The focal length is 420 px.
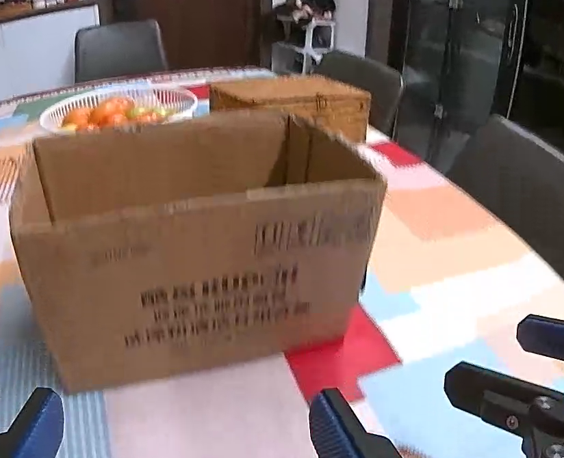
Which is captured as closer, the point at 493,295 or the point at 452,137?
the point at 493,295

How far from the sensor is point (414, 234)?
1.673 ft

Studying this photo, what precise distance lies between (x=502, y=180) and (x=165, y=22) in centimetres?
216.1

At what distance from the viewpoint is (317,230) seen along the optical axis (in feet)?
0.86

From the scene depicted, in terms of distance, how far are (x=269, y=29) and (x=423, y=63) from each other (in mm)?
958

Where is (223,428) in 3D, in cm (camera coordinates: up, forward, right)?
(-13.7, 26.6, -3.7)

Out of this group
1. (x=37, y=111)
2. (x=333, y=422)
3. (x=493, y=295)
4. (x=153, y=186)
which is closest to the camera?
(x=333, y=422)

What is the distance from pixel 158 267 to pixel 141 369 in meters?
0.09

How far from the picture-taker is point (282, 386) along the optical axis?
0.992 ft

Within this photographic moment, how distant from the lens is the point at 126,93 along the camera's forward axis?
73.6cm

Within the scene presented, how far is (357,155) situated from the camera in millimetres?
296

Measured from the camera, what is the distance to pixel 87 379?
10.29 inches

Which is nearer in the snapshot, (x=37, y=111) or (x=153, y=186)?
(x=153, y=186)

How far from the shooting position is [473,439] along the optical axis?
27.5 centimetres

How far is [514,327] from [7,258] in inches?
21.82

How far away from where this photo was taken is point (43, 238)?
192 mm

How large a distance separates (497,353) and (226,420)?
0.26 m

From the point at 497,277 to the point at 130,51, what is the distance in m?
1.61

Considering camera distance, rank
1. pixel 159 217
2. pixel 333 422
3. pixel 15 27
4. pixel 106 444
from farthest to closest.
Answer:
pixel 15 27
pixel 106 444
pixel 159 217
pixel 333 422

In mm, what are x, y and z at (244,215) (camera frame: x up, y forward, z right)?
(7, 235, -21)

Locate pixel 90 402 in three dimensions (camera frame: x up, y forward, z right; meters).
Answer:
(-0.126, 0.264, -0.137)

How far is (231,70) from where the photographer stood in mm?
1222

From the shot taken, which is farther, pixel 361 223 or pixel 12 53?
pixel 12 53
